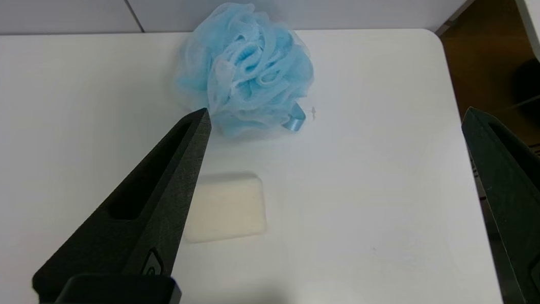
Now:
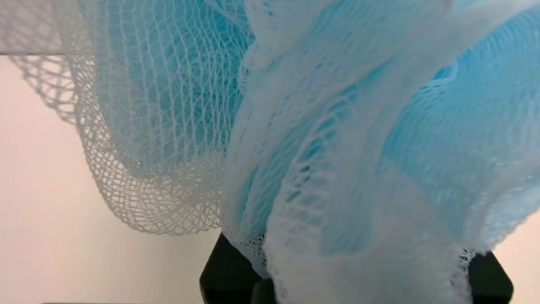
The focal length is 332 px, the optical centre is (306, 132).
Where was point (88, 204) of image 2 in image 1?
[80, 140]
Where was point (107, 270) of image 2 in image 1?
[99, 184]
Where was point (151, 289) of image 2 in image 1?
hidden
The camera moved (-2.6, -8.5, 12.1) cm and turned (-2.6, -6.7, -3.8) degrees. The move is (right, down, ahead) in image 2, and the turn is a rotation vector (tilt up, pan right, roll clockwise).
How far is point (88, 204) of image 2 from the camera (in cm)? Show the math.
In image 1: (80, 140)
Lens distortion: small
Without the rotation = (80, 140) rotated by (2.6, 6.7, 3.8) degrees = (133, 112)
Disparity in y = 112 - 204 = -92 px
Pixels from centre = 112 - 132 = -20 px
Depth = (focal length · move down - pixels from centre · move ahead) / disparity = (332 · (-8.5) - (-20) · 12.1) / (-92) = (-2822 - (-242)) / (-92) = -2580 / (-92) = 28.0 cm
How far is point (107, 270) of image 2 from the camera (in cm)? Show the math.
In image 1: (99, 184)
Lens distortion: small
Without the rotation = (99, 184) rotated by (2.6, 6.7, 3.8) degrees = (148, 154)
Disparity in y = 154 - 270 = -116 px
Pixels from centre = 154 - 132 = 22 px
Depth = (focal length · move down - pixels from centre · move ahead) / disparity = (332 · (-8.5) - 22 · 12.1) / (-116) = (-2822 - 266.2) / (-116) = -3088.2 / (-116) = 26.6 cm
